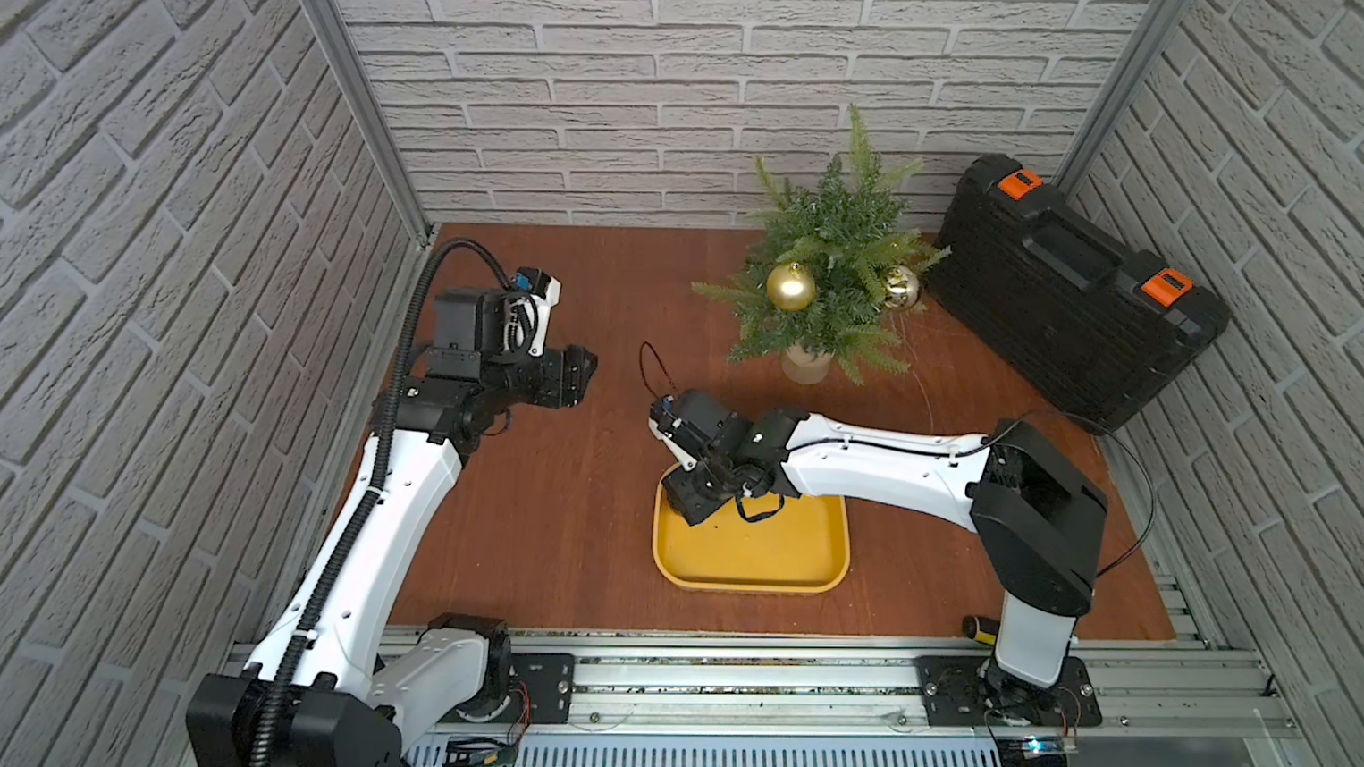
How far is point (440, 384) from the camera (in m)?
0.55
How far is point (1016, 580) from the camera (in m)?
0.49
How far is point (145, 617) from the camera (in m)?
0.65
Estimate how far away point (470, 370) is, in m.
0.58
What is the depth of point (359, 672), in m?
0.41
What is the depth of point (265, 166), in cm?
81.7
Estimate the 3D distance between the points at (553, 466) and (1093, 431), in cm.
79.2
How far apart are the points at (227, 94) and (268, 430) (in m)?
0.42
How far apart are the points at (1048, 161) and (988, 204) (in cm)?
33.3
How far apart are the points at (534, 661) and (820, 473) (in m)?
0.45
